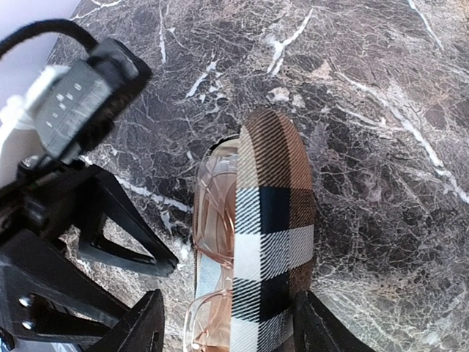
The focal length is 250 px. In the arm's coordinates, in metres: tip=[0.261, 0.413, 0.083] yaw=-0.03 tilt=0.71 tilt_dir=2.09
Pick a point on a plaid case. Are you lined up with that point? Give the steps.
Plaid case: at (275, 209)
Where the gripper would land if it went straight down: (273, 269)
Offset right in the picture ≈ 0.021 m
Offset up in the picture ≈ 0.039 m
Picture right, in the arm's axes = (cos(yaw), sin(yaw)) = (cos(-0.03), sin(-0.03)) = (1.000, -0.030)
Picture up, in the arm's axes = (-sin(yaw), cos(yaw)) = (0.030, 1.000)
Move = offset right * picture right + offset up * picture up = 0.021 * (1.000, -0.030) + 0.039 * (0.030, 1.000) = (0.022, 0.038) m
Goal = tip + move = (0.261, 0.413) + (0.022, 0.038) = (0.283, 0.451) m
Distance to move = sqrt(0.022^2 + 0.038^2) = 0.044 m
Lined up (within 0.02 m)? 0.044 >= 0.02, so no
